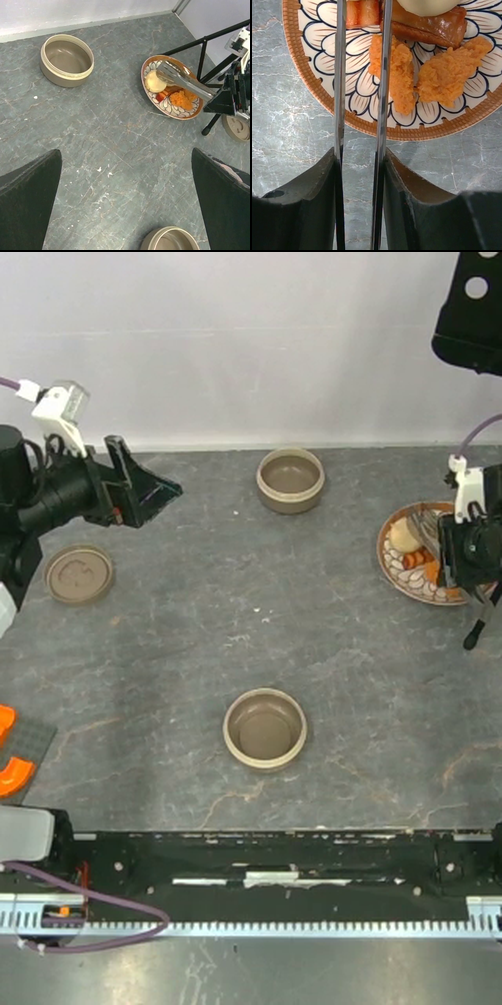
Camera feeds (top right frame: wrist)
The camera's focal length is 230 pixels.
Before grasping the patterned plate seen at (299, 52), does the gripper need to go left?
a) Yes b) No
a)
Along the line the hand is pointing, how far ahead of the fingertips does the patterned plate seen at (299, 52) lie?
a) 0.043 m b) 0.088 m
b)
